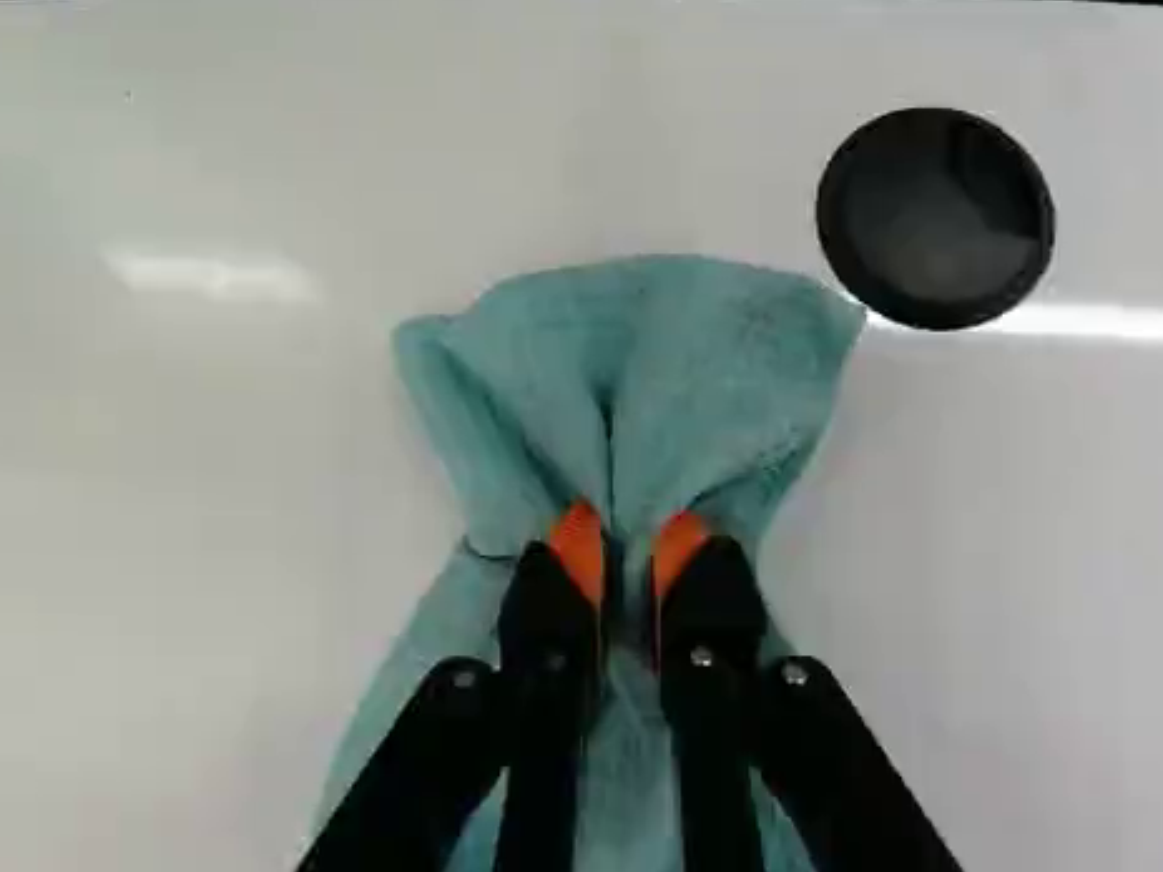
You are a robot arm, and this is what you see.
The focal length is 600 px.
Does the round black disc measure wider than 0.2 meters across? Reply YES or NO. NO.
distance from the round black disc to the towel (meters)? 0.141 meters.
